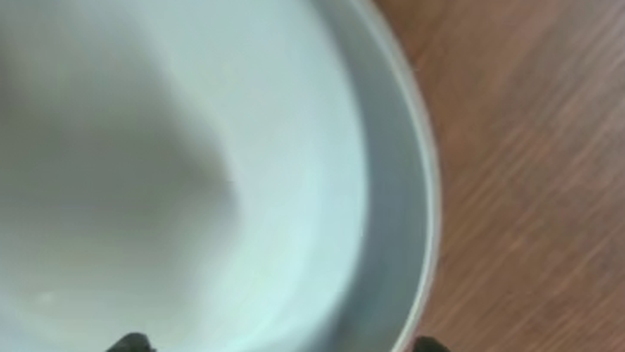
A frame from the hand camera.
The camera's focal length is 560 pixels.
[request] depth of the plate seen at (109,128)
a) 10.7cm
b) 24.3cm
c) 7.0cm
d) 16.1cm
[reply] d
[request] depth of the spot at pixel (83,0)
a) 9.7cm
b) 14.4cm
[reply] b
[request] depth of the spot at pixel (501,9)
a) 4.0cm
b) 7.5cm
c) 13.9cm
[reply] c
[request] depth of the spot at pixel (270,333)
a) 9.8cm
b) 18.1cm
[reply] b
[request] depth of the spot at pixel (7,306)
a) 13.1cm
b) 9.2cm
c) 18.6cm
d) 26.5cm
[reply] c
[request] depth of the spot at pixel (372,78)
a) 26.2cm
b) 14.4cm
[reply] b
